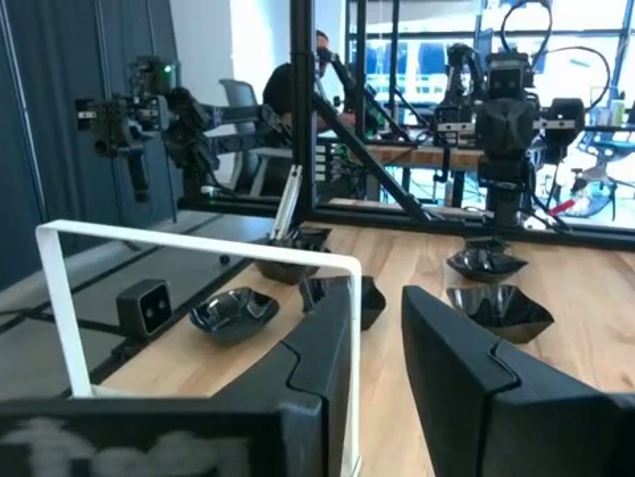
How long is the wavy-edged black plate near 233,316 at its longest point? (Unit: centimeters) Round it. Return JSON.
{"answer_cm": 8}
